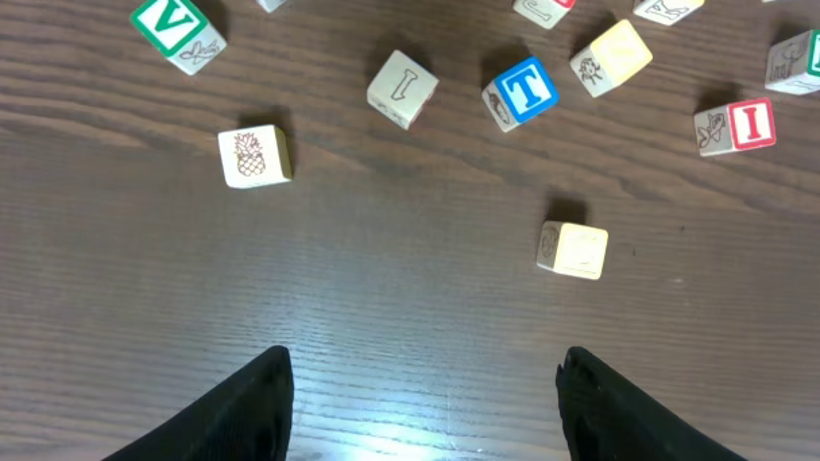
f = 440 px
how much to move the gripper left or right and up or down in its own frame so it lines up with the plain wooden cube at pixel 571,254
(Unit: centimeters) right: 8.8, down: 6.0
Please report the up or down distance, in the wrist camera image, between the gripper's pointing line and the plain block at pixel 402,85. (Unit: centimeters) up: 3.1
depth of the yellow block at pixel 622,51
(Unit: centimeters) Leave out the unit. 25.8
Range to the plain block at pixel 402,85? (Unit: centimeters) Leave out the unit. 24.5
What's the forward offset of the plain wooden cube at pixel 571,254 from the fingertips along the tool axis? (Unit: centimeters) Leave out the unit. 15.2
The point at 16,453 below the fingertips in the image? yes
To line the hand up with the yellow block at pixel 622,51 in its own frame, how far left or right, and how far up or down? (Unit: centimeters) right: 11.9, up: 4.8
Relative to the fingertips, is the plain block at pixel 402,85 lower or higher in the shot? higher
